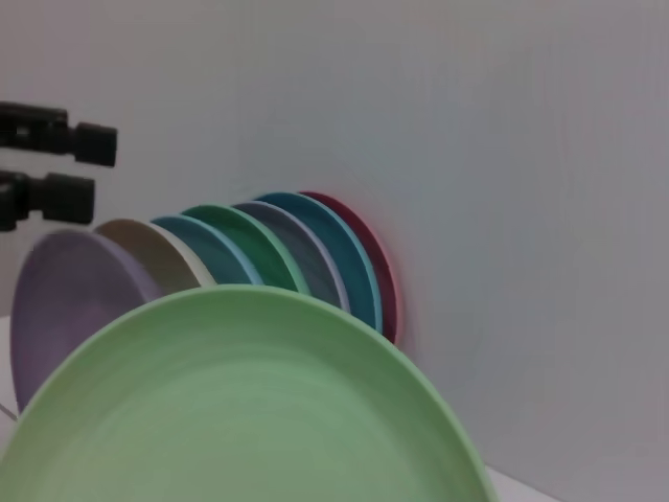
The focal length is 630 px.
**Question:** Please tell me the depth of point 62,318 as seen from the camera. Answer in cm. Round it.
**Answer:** 44 cm

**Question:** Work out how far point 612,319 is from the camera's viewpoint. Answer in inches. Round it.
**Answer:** 16 in

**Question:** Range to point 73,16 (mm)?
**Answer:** 681 mm

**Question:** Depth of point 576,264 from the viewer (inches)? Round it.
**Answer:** 16 in

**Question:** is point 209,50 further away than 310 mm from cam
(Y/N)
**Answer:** Y

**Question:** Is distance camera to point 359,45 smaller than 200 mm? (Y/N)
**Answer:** N

